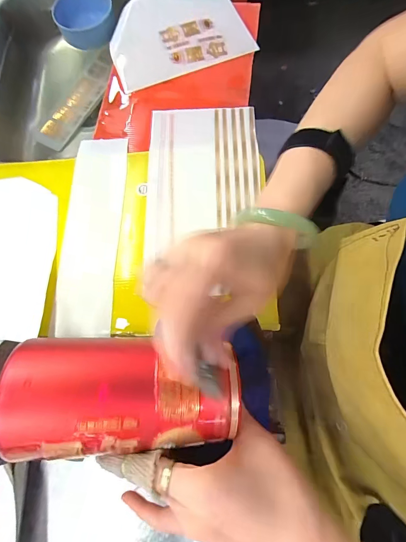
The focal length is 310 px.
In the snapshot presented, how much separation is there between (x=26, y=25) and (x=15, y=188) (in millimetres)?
401

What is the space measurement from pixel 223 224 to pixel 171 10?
17.15 inches

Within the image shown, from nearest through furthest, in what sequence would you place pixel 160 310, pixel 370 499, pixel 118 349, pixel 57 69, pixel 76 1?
pixel 160 310, pixel 118 349, pixel 370 499, pixel 76 1, pixel 57 69

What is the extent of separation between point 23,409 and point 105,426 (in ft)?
0.19

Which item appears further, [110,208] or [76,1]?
[76,1]

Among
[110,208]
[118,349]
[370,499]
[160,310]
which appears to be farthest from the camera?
[110,208]

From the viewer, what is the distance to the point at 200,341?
199 millimetres

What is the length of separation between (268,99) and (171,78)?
41.43 inches

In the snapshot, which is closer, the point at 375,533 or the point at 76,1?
the point at 375,533

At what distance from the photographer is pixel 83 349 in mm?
247

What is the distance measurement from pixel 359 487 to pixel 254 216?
31.3 centimetres

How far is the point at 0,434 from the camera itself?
8.26 inches

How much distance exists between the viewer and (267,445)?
0.756ft

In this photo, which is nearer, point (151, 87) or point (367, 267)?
point (367, 267)

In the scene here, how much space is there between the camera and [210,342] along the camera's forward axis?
202 mm

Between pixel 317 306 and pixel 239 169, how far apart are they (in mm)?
195

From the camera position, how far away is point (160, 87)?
45.8 centimetres

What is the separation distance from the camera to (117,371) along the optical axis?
0.769ft

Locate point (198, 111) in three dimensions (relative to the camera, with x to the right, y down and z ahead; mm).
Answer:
(-6, -231, 444)

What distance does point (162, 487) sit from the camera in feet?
0.71

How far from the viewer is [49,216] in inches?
16.36

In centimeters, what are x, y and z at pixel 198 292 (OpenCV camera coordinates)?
(-0.3, 1.3, 19.9)

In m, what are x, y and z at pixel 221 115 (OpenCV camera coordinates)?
(0.026, -0.223, 0.441)
